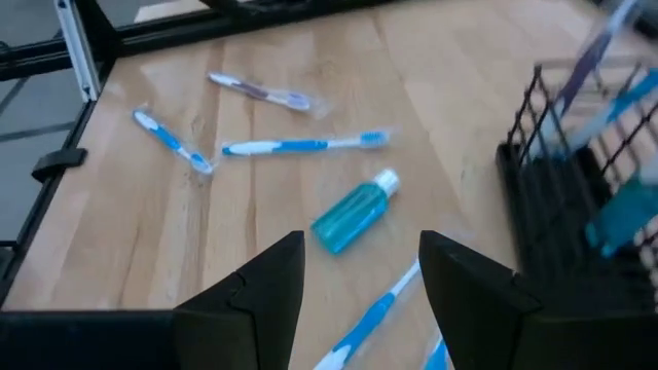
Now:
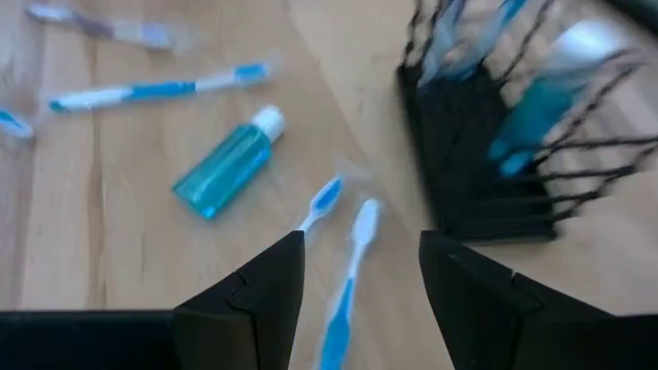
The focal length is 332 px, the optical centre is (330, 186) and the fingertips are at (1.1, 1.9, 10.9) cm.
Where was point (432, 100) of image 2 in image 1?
[533, 177]
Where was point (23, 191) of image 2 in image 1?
[204, 214]
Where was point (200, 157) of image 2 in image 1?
[331, 204]
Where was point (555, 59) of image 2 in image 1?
[654, 169]
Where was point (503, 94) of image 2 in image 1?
[607, 177]
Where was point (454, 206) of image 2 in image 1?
[549, 276]
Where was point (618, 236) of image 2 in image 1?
out of view
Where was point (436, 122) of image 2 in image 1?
[535, 197]
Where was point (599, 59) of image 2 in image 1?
out of view
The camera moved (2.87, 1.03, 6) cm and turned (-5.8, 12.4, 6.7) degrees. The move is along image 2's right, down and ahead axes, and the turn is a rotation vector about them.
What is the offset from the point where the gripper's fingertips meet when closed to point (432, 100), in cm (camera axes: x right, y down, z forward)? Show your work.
Same point in image 1: (533, 177)
Lens distortion: small
With the camera's turn undone = (533, 177) rotated by (5.8, -12.4, -6.7) degrees = (442, 128)
Disparity in y = 128 − 100 = 28 px
Pixels from centre = 128 − 186 = -58 px
Depth = (focal length × move down − pixels from centre × move ahead) / disparity = (332 × 1.03 − (-58) × 6) / 28 = (341.96 − (-348)) / 28 = 689.96 / 28 = 24.6 cm
Right of the camera = (x − centre x) × depth / focal length = (432 − 330) × 24.6 / 332 = 7.6 cm
Down from the camera = (y − centre y) × depth / focal length = (100 − 186) × 24.6 / 332 = -6.4 cm
Offset = (right, down, depth) − fingertips = (7.6, -6.4, 24.6) − (1.1, 1.9, 10.9) = (6.5, -8.3, 13.7) cm
Between the fingers? no
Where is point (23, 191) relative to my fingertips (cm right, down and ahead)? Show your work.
Same point in image 1: (204, 214)
Lens distortion: small
With the camera's turn undone = (204, 214) rotated by (5.8, -12.4, -6.7) degrees = (117, 202)
Disparity in x = 117 − 23 = 94 px
Pixels from centre = 117 − 330 = -213 px
Depth = (focal length × move right − pixels from centre × move ahead) / disparity = (332 × 2.87 − (-213) × 6) / 94 = (952.84 − (-1278)) / 94 = 2230.84 / 94 = 23.7 cm
Right of the camera ≈ -22.2 cm
Down from the camera ≈ 0.4 cm
Offset = (right, down, depth) − fingertips = (-22.2, 0.4, 23.7) − (1.1, 1.9, 10.9) = (-23.3, -1.5, 12.8) cm
Between the fingers? no
